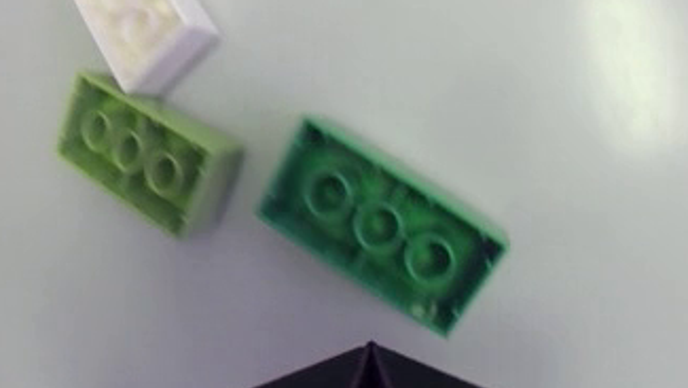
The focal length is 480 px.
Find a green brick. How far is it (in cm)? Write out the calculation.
Location: (350, 204)
Opposite edges: (284, 161), (480, 288)
Size in pixels = √((480 - 284)² + (288 - 161)²) = 234 px
Actual size ≈ 6.3 cm
Depth = focal length × actual size / size in pixels = 480 × 6.3 / 234 = 12.9 cm
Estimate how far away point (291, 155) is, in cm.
12.6
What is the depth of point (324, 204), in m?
0.130
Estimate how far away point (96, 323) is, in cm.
18.2
